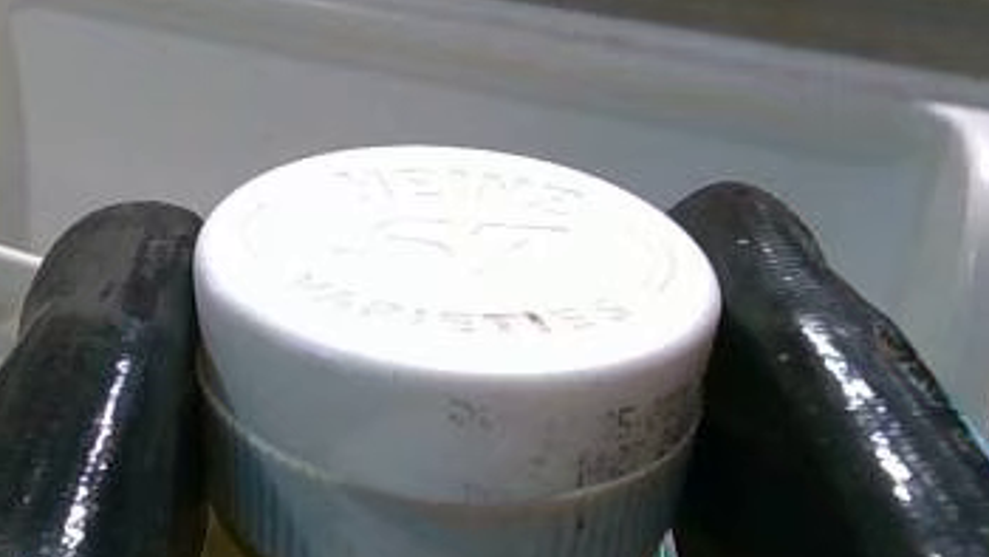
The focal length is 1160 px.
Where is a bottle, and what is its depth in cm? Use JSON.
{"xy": [456, 340], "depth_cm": 7.0}
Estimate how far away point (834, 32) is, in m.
0.28
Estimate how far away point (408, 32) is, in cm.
31.5
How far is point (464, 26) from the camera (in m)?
0.31
